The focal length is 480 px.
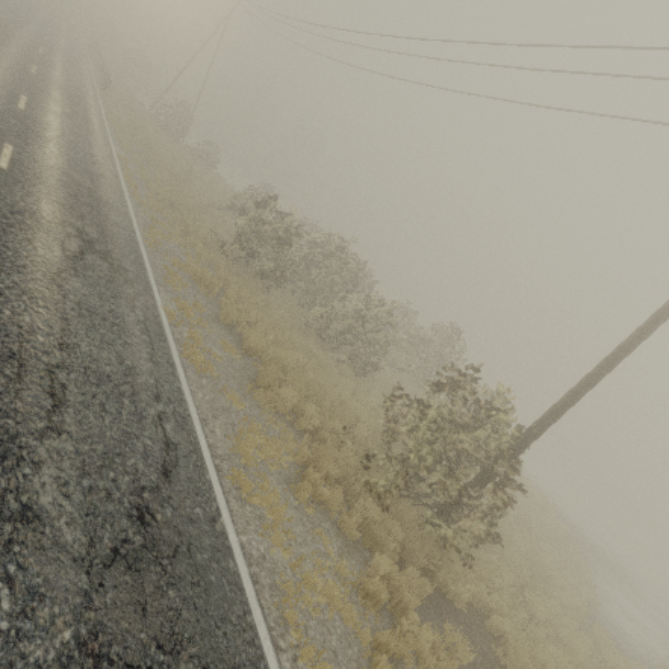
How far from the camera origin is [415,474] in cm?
1155

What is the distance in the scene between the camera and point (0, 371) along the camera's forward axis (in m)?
5.29

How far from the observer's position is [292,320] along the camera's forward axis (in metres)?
17.0

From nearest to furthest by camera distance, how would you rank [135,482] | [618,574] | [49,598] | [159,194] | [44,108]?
[49,598]
[135,482]
[44,108]
[159,194]
[618,574]

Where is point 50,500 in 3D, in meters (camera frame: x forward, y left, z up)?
(4.63, 2.77, -1.60)

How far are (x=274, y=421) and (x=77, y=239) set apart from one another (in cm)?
558

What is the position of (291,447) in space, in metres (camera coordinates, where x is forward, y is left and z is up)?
(9.69, 0.89, -2.16)

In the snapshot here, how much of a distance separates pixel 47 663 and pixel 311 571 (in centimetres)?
428

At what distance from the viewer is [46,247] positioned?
8.19 meters

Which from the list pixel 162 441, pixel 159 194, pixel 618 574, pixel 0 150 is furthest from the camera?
pixel 618 574

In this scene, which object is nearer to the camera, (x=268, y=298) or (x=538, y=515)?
(x=268, y=298)

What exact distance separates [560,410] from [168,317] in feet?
27.5

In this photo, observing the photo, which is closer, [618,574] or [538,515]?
[538,515]

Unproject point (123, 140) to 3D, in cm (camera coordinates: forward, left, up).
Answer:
(2231, 1052, 967)

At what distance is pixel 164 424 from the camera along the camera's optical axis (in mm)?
7021

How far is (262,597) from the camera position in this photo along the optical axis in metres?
6.21

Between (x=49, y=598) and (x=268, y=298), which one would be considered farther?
(x=268, y=298)

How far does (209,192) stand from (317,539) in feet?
70.6

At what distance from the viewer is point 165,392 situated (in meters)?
7.71
